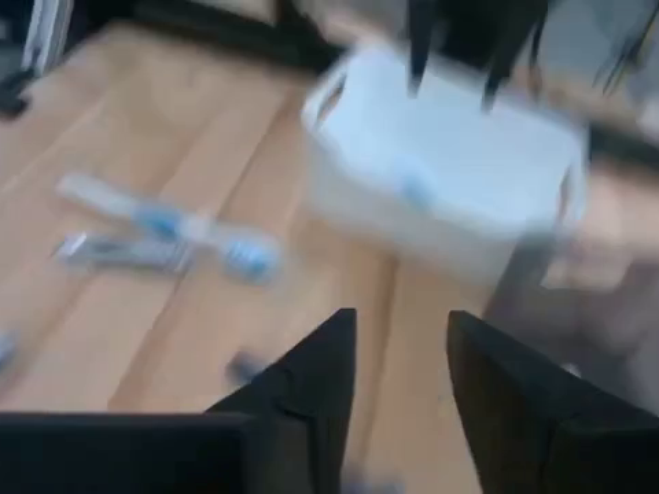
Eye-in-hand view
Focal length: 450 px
Question: How far away from the viewer does the point at (107, 246) sit?
[A] 13.8 cm
[B] 29.7 cm
Answer: B

Question: Going by depth from the camera, is the point at (416, 148) the nearer one relative to the point at (413, 55)?
[A] Yes
[B] No
Answer: B

Question: Give me the direct distance from the point at (413, 55) to the point at (29, 264).
[A] 25.8 cm
[B] 12.7 cm
[C] 52.1 cm
Answer: A

